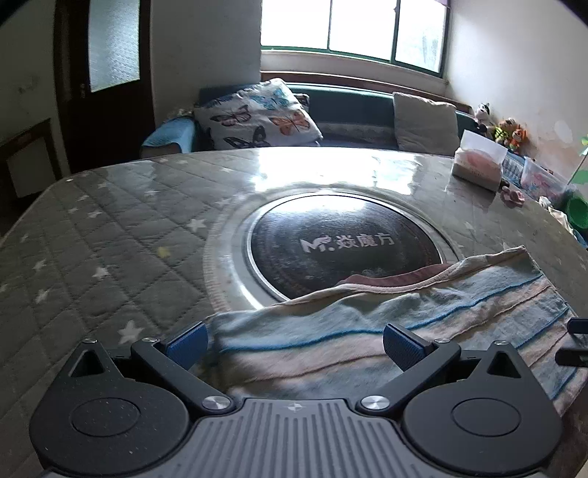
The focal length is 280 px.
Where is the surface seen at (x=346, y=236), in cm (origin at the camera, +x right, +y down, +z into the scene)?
(6.1, -2.5, 32.4)

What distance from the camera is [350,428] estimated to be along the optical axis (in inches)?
1.96

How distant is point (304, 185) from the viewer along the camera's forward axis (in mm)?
419

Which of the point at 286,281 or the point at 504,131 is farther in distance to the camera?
the point at 504,131

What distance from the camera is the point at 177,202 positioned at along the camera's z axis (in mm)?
364

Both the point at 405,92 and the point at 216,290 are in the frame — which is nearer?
the point at 216,290

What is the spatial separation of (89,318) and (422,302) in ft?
1.047

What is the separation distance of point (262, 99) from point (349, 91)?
676mm

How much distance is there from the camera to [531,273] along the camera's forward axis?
25.9 centimetres

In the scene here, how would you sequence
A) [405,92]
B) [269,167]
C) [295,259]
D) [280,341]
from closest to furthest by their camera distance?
1. [280,341]
2. [295,259]
3. [269,167]
4. [405,92]

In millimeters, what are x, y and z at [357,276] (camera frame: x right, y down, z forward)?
(60, 18, 266)

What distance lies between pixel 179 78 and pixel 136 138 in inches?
23.61

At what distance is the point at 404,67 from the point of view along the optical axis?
2.150 meters

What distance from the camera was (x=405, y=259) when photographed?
298 millimetres

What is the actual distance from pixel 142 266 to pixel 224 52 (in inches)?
73.47

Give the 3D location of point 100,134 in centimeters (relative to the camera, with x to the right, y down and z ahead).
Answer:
(-160.8, -101.5, 164.8)

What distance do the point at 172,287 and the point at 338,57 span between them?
2640mm

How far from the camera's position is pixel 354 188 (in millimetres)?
426

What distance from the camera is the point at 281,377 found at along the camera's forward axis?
0.163 metres

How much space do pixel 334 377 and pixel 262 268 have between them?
14.1cm

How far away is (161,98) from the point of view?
5.008 ft

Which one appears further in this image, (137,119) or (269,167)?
(137,119)

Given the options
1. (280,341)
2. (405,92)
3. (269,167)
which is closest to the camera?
(280,341)
